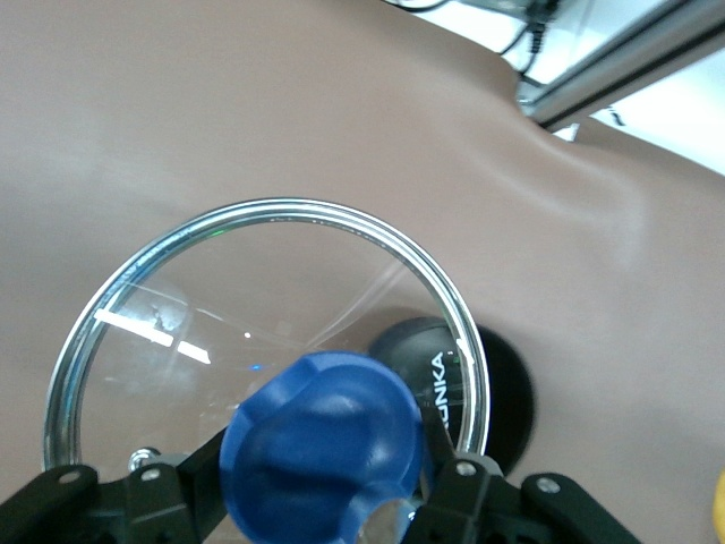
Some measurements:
What distance is pixel x=11, y=163 from the camera at? Report lengths in inches. Roughly is fine. -> 16
quick q: pixel x=602, y=355 farther from cam than pixel x=207, y=283? (Y/N) -> Y.
Depth of pixel x=554, y=445 from the viewer? Report lengths in inches. Roughly is fine. -> 20
Distance of pixel x=207, y=283 relative to pixel x=11, y=163? Report lengths in inches. Roughly is fine. -> 8
How far does pixel x=443, y=235 lie from the point of view of this shot? Report lengths in inches. Roughly is fine. -> 19
What is the depth value of pixel x=343, y=75? Report lengths in inches. Roughly is fine. -> 18
